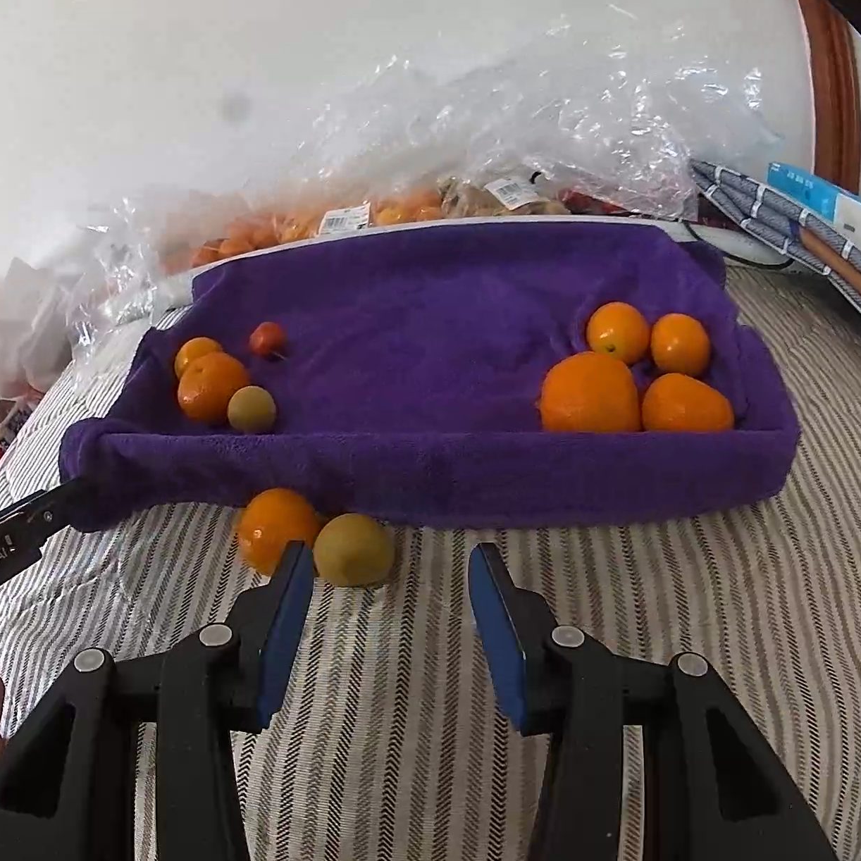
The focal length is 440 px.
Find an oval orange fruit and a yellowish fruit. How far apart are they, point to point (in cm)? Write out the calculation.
Oval orange fruit: pixel (590, 391), depth ≈ 14.3 cm
Yellowish fruit: pixel (354, 553), depth ≈ 14.0 cm
Gap in the image plane ≈ 9.9 cm
Depth gap = 14.3 − 14.0 = 0.3 cm
Distance = √(gap in the image plane² + depth gap²) = √(9.9² + 0.3²) = 9.9 cm
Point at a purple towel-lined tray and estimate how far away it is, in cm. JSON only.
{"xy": [425, 337], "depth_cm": 24.1}
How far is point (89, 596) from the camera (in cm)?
17.0
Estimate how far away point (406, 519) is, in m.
0.163
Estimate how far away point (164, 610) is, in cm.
15.9
